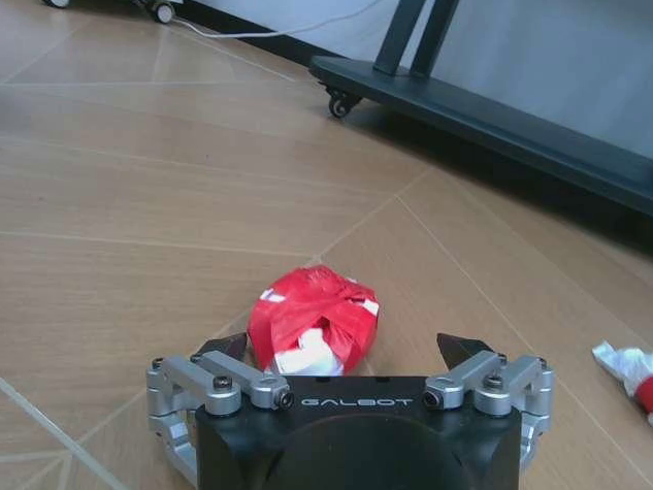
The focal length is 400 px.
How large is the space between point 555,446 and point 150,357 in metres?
0.222

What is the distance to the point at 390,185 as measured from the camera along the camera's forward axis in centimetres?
50.3

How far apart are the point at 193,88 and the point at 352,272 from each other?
466 millimetres

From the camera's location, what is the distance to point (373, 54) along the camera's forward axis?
1044 mm

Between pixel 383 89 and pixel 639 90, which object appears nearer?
pixel 383 89

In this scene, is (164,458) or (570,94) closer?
(164,458)

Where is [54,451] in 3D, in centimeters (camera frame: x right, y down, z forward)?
(-10.2, 7.8, 14.9)

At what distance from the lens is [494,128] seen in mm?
581

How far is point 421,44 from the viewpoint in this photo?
0.877m

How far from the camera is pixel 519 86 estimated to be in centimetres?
92.2

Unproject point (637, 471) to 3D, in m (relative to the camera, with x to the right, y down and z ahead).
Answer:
(0.173, 0.126, 0.224)

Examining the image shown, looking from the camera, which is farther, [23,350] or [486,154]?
[486,154]

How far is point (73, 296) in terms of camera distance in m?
0.213

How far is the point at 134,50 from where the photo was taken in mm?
732

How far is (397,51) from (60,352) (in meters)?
0.705

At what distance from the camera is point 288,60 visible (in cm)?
112.7

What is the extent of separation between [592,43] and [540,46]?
9.7 cm

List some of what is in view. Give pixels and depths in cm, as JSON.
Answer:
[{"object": "floor", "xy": [576, 411], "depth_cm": 25.2}]
